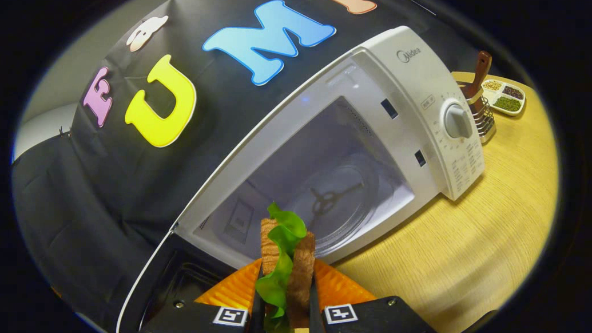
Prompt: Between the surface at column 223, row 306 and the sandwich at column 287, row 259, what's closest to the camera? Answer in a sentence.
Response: Weighing the surface at column 223, row 306 against the sandwich at column 287, row 259 for camera distance, the nearer is the surface at column 223, row 306.

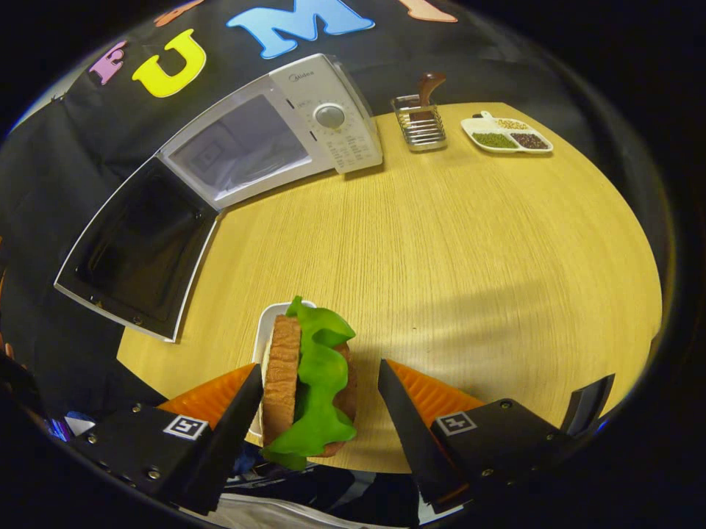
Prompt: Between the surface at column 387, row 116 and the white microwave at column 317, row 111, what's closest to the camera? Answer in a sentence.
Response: Weighing the surface at column 387, row 116 against the white microwave at column 317, row 111 for camera distance, the nearer is the white microwave at column 317, row 111.

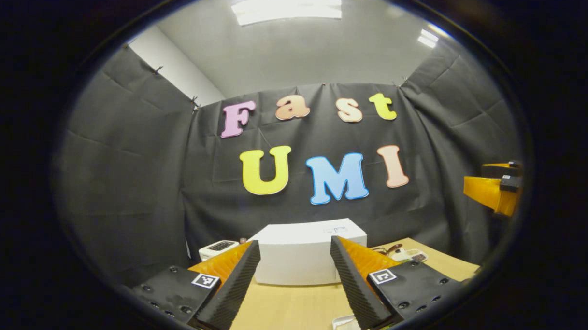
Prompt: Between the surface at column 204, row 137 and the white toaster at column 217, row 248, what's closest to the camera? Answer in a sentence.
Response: Weighing the surface at column 204, row 137 against the white toaster at column 217, row 248 for camera distance, the nearer is the white toaster at column 217, row 248.

